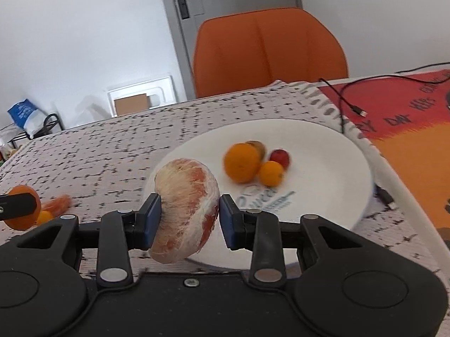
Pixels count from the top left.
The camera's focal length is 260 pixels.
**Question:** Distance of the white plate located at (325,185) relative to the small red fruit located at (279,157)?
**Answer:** 2.3 in

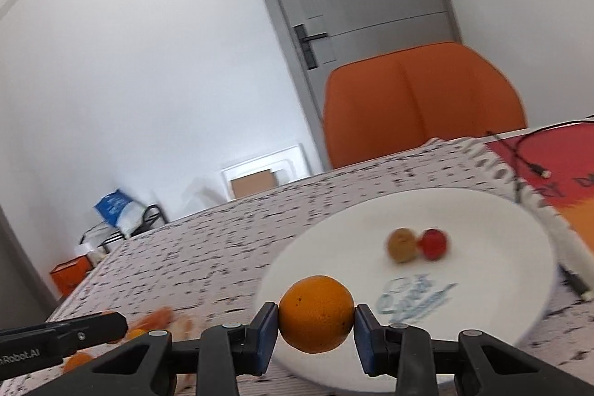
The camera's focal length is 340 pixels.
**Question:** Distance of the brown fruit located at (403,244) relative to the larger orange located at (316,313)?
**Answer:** 6.1 in

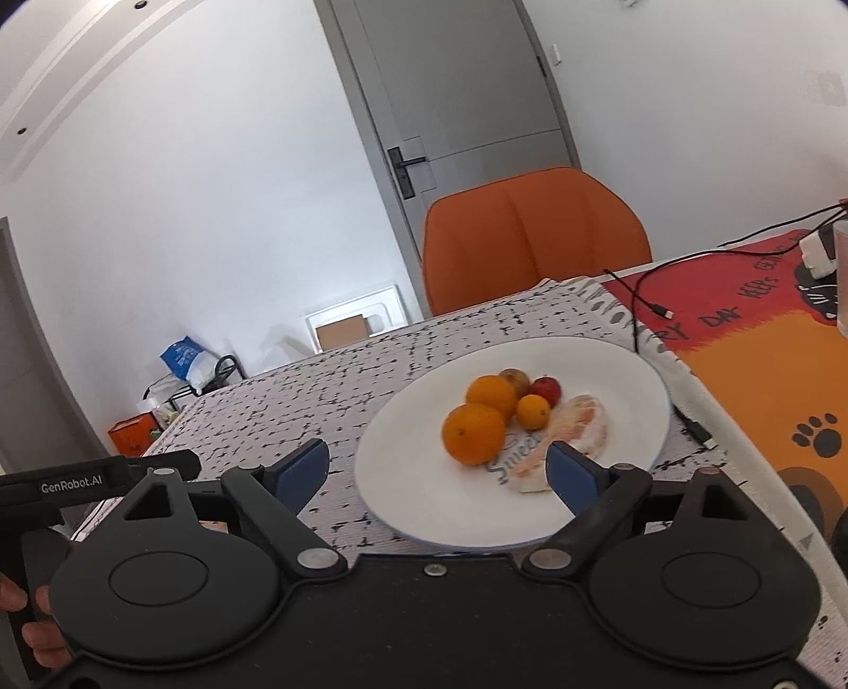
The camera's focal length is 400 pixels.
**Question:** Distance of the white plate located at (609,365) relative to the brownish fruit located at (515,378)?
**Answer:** 2.8 in

